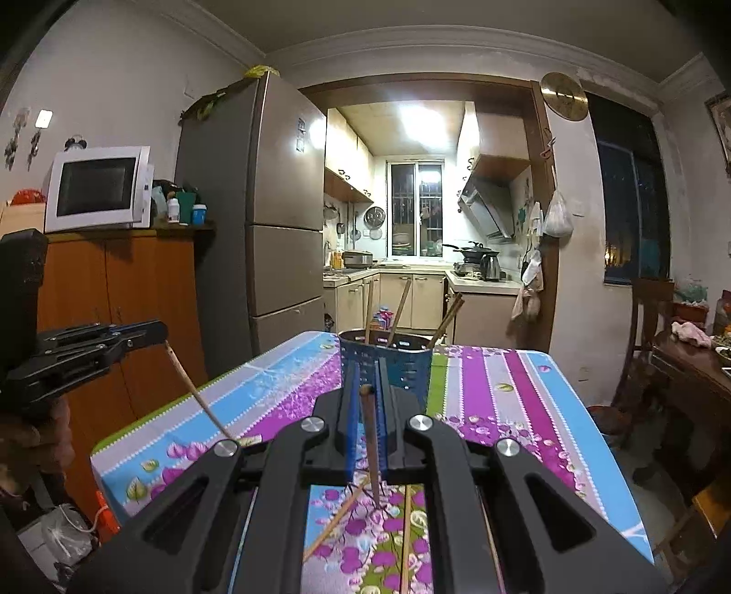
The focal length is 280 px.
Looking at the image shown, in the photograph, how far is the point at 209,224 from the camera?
954 millimetres

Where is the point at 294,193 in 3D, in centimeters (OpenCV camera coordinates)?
(-32.6, -48.6, 116.5)

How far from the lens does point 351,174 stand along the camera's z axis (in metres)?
2.551

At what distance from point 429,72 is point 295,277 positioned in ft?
4.757

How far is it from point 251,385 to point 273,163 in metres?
0.876

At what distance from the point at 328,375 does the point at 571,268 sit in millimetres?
1432

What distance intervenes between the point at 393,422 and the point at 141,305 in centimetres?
98.7

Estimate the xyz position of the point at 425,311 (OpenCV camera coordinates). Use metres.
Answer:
(0.668, 0.110, 3.218)

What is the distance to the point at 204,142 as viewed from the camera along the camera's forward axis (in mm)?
981

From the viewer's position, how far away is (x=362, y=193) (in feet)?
9.648

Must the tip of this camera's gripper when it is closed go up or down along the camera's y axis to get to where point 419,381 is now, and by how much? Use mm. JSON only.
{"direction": "down", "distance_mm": 77}

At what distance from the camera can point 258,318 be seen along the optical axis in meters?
1.012

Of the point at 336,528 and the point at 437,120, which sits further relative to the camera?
the point at 437,120

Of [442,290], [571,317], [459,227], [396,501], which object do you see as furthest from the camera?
[459,227]

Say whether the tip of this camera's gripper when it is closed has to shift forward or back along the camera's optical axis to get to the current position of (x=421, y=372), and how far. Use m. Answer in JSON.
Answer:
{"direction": "forward", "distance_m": 0.257}

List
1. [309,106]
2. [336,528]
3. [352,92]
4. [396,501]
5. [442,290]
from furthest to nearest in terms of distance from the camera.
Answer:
[442,290]
[352,92]
[309,106]
[396,501]
[336,528]

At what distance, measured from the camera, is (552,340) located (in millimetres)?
1345

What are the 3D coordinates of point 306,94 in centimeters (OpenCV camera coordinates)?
(-40.4, -137.2, 144.4)

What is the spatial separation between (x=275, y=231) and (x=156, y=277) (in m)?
0.511

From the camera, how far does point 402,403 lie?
0.308ft

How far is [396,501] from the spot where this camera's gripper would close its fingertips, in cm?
23.9

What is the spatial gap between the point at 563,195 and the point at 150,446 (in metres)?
1.875

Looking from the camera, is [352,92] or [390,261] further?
[390,261]

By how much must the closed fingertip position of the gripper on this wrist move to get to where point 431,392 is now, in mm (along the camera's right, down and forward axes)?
(125, 142, 397)

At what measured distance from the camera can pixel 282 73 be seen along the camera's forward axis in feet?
4.690

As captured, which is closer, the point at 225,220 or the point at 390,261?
the point at 225,220

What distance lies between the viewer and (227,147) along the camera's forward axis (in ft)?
3.075
